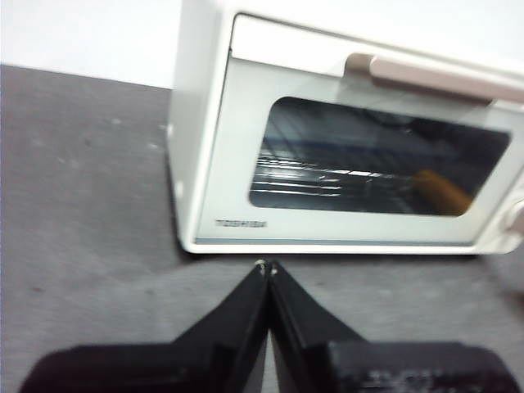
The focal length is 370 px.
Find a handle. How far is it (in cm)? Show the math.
Position in the image: (485, 86)
Opposite edges: (434, 89), (437, 68)
Apparent size = sqrt((437 - 434)^2 + (89 - 68)^2) = 21 px
Real size: about 1.4 cm
Depth = focal length * real size / apparent size = 370 * 1.4 / 21 = 24.7 cm
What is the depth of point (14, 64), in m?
0.613
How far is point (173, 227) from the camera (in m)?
0.354
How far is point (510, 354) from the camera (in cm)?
32.2
